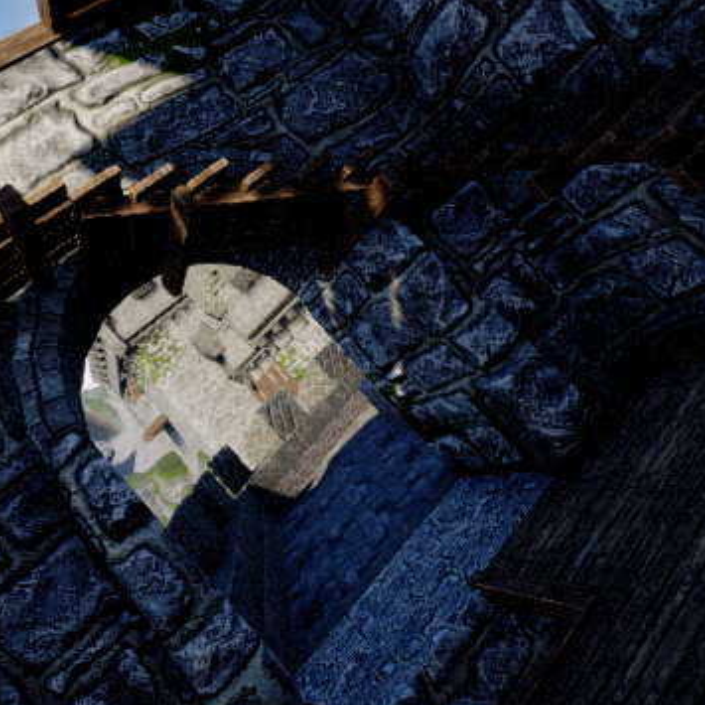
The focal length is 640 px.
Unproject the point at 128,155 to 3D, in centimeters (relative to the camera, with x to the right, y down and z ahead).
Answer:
(-194, -171, 520)

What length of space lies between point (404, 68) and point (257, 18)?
1.54 m

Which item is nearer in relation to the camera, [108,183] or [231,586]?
[108,183]

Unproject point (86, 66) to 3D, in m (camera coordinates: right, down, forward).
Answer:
(-2.37, -2.55, 5.25)

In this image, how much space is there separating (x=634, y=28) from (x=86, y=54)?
176 inches

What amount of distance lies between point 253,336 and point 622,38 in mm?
21431

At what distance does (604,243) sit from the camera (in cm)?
594

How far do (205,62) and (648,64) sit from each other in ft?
12.3

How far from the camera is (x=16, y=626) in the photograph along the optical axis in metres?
4.29

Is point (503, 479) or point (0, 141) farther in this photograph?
point (503, 479)

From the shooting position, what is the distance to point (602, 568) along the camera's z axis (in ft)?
14.3

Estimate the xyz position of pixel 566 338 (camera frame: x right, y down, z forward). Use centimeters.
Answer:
(194, -17, 598)

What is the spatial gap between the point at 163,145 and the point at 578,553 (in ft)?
15.0

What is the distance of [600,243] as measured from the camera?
597 centimetres

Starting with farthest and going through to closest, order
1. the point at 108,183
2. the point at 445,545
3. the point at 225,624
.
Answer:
1. the point at 445,545
2. the point at 225,624
3. the point at 108,183

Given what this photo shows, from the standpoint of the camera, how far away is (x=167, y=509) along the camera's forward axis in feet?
196

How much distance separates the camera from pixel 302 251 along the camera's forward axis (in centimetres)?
655

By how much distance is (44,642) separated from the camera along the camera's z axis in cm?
432

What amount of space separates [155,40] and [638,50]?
408 cm

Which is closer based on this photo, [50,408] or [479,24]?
[50,408]

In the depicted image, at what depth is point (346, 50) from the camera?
20.0 feet

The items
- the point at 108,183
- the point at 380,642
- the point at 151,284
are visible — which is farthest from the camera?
the point at 151,284

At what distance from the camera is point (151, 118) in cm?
535
